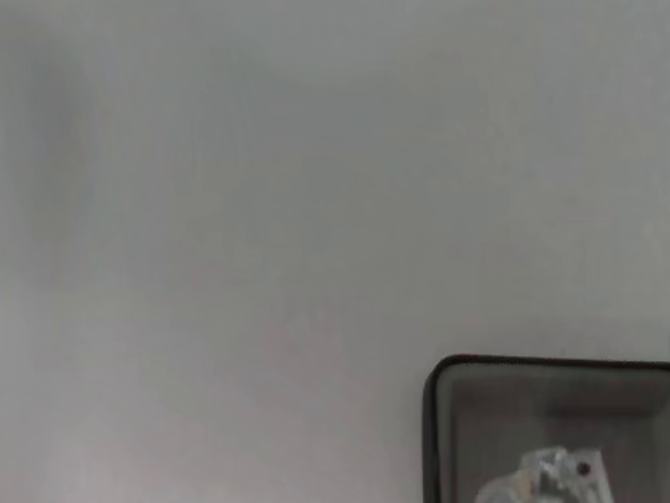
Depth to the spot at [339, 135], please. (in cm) approx. 27.9 centimeters
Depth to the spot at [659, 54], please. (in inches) approx. 11.4 inches
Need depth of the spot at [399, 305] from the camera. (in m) approx. 0.264 meters
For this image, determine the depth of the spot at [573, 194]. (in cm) approx. 27.7 centimeters
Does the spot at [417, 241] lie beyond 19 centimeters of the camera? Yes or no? yes
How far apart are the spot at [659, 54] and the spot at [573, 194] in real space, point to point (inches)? approx. 2.0 inches
